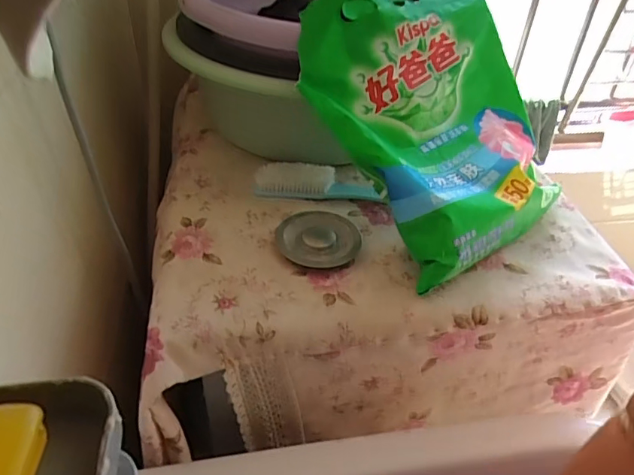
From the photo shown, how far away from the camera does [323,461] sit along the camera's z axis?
417 mm

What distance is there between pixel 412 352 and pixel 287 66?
1.025 ft

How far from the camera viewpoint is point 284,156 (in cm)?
58.9

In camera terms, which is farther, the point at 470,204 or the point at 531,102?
the point at 531,102

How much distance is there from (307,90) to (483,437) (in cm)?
35.6

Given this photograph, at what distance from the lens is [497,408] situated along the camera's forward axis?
1.693 feet

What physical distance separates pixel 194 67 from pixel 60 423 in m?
0.436

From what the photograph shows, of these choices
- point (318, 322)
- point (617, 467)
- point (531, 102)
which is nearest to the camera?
point (617, 467)

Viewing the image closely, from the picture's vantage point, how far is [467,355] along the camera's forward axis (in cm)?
46.0

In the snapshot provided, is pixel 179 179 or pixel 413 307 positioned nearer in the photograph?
pixel 413 307

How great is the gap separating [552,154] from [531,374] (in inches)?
31.24

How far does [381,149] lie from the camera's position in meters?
0.432

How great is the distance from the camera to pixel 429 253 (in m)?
0.426

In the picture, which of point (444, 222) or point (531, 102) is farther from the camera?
point (531, 102)

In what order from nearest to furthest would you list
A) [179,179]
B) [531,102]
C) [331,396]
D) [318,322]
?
1. [318,322]
2. [331,396]
3. [179,179]
4. [531,102]

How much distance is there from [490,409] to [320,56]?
1.307ft

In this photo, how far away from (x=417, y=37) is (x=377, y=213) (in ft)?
0.595

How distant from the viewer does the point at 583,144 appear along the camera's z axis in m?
1.184

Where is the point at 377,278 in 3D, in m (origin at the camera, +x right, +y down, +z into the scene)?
(0.055, 0.037, 0.447)

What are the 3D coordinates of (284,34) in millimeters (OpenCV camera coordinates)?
(-32, -202, 489)

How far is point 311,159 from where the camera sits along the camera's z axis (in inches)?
22.35

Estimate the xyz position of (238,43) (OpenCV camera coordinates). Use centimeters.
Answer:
(-8.4, -20.6, 52.0)

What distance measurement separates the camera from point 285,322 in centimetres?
40.7
